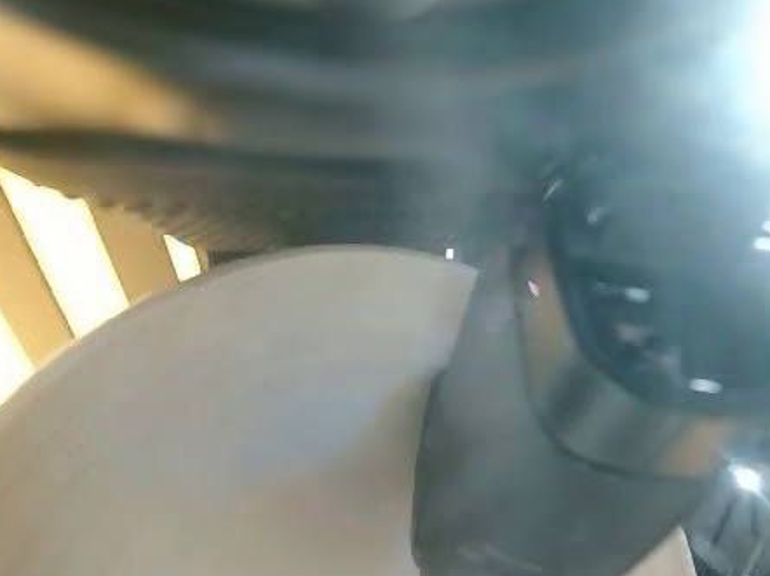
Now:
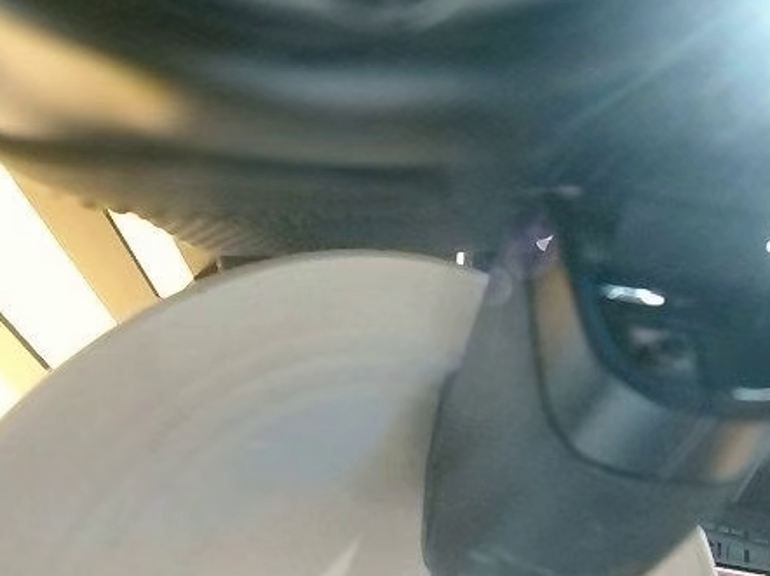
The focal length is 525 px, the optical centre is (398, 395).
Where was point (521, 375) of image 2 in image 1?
moved
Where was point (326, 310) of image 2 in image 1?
moved
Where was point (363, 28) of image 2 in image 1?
moved
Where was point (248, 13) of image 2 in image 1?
moved
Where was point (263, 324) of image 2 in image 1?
moved
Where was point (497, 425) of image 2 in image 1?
moved
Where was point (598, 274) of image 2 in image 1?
on the gripper
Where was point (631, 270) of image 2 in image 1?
on the gripper
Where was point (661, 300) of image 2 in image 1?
on the gripper
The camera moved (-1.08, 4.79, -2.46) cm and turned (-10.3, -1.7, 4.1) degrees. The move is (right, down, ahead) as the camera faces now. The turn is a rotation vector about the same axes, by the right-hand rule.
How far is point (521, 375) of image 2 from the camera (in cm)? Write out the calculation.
Match in image 1: it moved, so can't triangulate
Estimated depth ≈ 6.1 cm
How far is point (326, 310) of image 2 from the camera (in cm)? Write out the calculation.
Match in image 1: it moved, so can't triangulate
Estimated depth ≈ 6.7 cm
